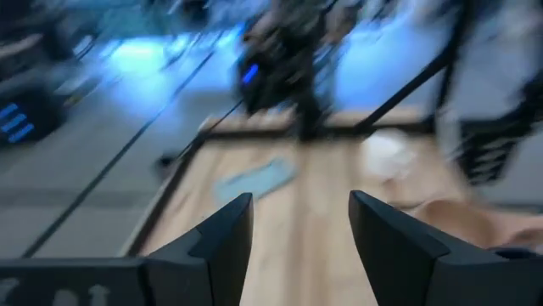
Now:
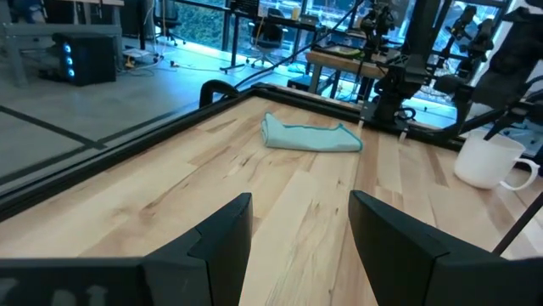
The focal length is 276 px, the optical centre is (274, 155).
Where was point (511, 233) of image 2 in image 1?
hidden
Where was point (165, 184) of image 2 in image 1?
hidden
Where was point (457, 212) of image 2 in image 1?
hidden
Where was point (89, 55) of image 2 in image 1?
[29, 111]
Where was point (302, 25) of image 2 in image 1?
out of view
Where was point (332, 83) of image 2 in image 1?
hidden
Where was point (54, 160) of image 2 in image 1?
[51, 230]
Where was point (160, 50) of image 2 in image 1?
[95, 69]
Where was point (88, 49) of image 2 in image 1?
[25, 105]
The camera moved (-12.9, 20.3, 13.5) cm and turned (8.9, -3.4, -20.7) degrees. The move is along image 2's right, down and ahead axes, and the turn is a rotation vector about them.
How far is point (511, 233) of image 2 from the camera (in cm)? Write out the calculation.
Same point in image 1: hidden, so can't triangulate
Depth ≈ 28.2 cm
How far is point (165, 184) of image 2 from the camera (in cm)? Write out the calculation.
Same point in image 1: hidden, so can't triangulate
Depth ≈ 37.1 cm
